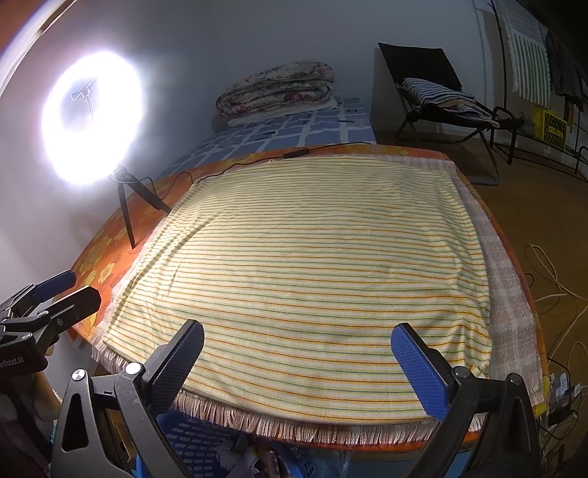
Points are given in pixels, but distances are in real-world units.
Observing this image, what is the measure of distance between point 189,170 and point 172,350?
800 mm

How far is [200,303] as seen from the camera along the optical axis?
26.8 centimetres

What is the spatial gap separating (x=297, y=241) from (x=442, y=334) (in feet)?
0.715

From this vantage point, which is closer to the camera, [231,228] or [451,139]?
[231,228]

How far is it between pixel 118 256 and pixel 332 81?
131.1cm

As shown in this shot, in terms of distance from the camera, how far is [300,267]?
0.279 meters

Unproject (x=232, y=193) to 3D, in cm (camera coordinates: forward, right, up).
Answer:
(44.7, -13.3, 12.7)

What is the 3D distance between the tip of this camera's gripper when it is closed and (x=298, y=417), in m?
0.110

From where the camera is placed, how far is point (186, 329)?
0.094 m

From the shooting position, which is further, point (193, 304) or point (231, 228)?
point (231, 228)

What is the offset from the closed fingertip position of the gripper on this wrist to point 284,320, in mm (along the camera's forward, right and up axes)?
(103, -13, -32)

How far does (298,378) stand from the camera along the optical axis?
189 millimetres

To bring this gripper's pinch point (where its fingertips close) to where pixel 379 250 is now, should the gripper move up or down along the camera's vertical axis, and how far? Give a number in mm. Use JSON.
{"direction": "up", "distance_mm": 42}

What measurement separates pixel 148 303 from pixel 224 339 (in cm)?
15.7

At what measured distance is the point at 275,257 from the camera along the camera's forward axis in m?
0.299

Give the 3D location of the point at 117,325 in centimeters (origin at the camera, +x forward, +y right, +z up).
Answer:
(26.8, -28.9, -11.3)

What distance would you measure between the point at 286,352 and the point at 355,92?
6.030ft

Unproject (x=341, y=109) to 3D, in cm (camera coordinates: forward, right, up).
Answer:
(107.7, 26.3, 83.1)

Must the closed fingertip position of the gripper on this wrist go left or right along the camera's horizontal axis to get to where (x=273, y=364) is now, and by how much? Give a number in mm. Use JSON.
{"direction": "left", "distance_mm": 22}

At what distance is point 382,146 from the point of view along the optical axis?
53.9 centimetres

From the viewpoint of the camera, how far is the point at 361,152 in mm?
524

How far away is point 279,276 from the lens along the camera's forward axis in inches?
10.80

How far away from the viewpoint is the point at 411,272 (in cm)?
24.0

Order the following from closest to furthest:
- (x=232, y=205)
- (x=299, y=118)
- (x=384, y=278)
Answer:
(x=384, y=278)
(x=232, y=205)
(x=299, y=118)

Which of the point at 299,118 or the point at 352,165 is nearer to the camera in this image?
the point at 352,165

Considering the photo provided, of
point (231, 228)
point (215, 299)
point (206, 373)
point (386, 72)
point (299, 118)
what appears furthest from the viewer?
point (386, 72)

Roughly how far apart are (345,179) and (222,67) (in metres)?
1.541
